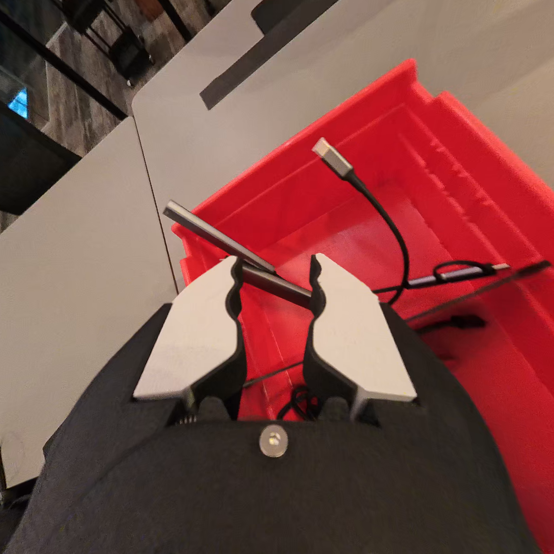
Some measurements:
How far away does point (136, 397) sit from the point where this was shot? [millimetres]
Roughly 61 mm from the viewpoint.
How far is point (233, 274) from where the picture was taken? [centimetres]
Approximately 11.1 cm.
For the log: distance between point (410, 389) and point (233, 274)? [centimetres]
Straight line: 8.0 cm.
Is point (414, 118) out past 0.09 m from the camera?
yes
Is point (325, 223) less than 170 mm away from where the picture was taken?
no
